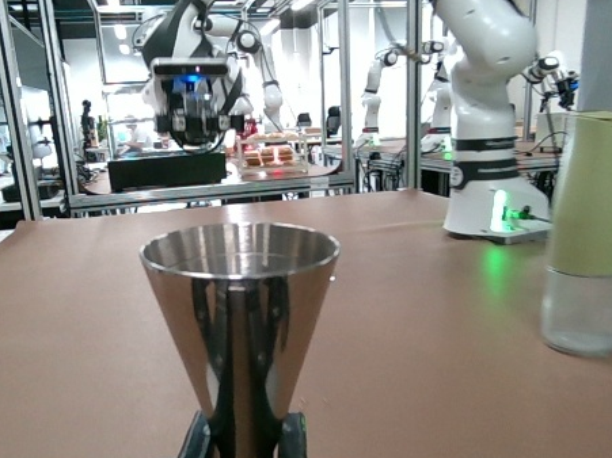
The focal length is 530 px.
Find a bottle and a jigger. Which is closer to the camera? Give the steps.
Bottle: at (585, 300), depth: about 50.8 cm
Jigger: at (239, 289), depth: about 10.2 cm
Comparison: 10.2 < 50.8
Answer: jigger
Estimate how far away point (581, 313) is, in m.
0.514
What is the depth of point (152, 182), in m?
2.158
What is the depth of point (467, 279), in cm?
77.7
